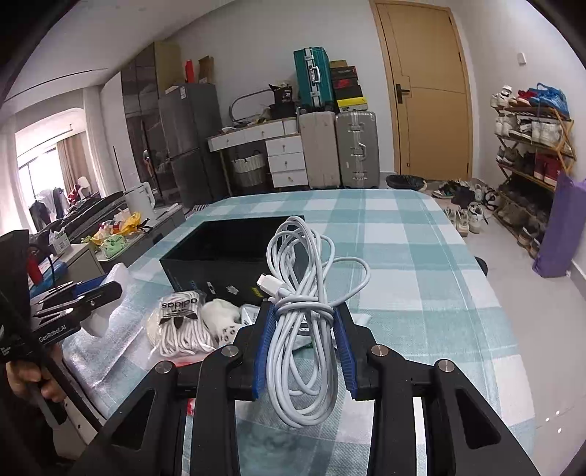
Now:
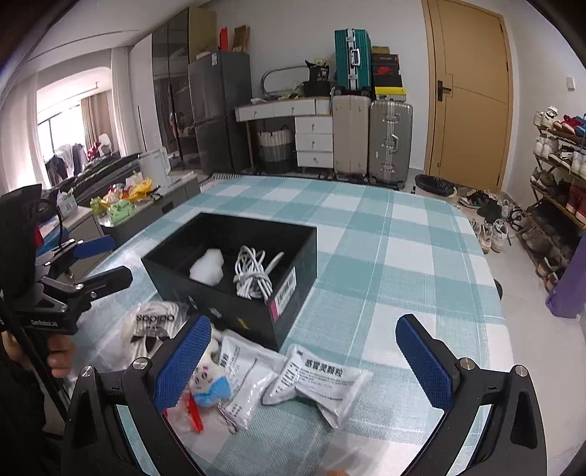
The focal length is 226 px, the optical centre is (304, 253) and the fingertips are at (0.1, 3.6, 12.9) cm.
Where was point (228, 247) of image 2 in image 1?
[231, 249]
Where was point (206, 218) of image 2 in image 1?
[210, 226]
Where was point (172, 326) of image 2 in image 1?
[196, 306]
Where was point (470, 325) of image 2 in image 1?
[447, 273]
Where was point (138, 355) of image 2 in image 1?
[168, 332]
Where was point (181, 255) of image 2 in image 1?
[193, 254]
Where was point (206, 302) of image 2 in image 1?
[223, 284]
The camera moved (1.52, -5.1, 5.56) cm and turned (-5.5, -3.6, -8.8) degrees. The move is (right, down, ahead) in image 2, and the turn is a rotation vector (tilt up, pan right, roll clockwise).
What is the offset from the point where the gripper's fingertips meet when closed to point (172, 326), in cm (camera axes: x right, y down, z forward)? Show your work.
In image 1: (196, 306)
Lens distortion: too large to triangulate
Depth by eye ~ 18.2 cm
Right of the camera ~ -12.7 cm
Down from the camera ~ 7.0 cm
Offset = (right, down, depth) - fingertips = (-12.7, 7.0, 18.2) - (0.1, 3.6, 12.9) = (-12.8, 3.4, 5.3) cm
Between the fingers? no
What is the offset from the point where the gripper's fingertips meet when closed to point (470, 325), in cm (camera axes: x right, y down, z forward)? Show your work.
In image 1: (447, 273)
Lens distortion: too large to triangulate
Depth by eye ~ 20.2 cm
Right of the camera ~ 19.7 cm
Down from the camera ~ 8.5 cm
Offset = (right, down, depth) - fingertips = (19.7, 8.5, 20.2) - (0.1, 3.6, 12.9) = (19.6, 4.9, 7.3) cm
Between the fingers? no
